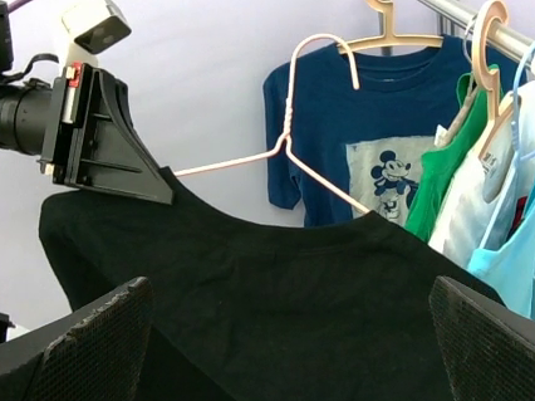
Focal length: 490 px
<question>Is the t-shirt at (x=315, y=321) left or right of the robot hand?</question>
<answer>Right.</answer>
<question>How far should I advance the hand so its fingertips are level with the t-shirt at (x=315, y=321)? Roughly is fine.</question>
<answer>118 millimetres.</answer>
